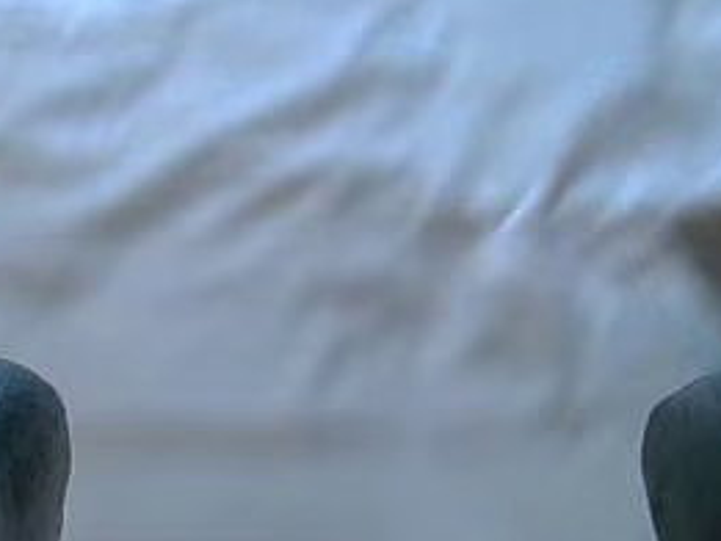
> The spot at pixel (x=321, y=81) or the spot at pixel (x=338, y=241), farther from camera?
the spot at pixel (x=321, y=81)
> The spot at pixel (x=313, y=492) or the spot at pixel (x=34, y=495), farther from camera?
the spot at pixel (x=313, y=492)
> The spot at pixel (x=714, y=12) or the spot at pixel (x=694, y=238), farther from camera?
the spot at pixel (x=714, y=12)
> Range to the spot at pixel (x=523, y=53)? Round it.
0.59m
